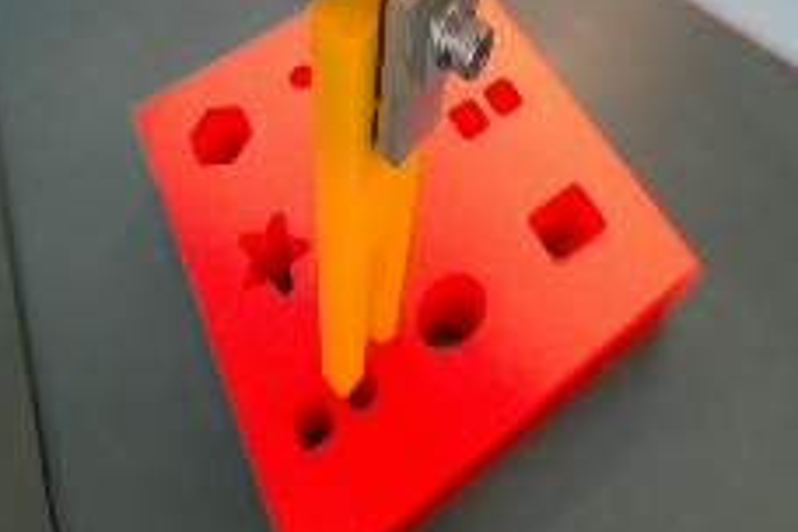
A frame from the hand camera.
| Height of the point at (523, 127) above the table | 49 millimetres |
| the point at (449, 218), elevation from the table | 49 millimetres |
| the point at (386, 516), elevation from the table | 49 millimetres |
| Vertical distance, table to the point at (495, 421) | 49 millimetres |
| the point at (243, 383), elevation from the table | 49 millimetres |
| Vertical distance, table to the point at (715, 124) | 0 millimetres |
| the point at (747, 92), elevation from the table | 0 millimetres |
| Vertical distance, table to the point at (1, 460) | 24 millimetres |
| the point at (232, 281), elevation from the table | 49 millimetres |
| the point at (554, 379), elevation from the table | 49 millimetres |
